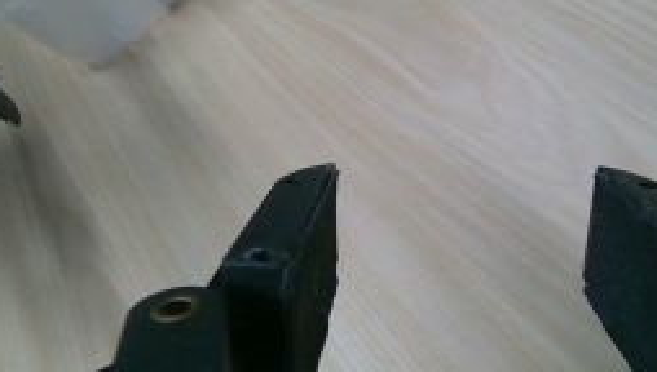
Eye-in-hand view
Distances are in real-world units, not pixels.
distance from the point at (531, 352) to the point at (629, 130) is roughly 8.2 cm
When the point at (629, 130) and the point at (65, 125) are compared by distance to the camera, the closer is the point at (629, 130).
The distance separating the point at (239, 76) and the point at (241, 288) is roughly 22.0 cm.
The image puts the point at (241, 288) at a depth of 7.2 cm.
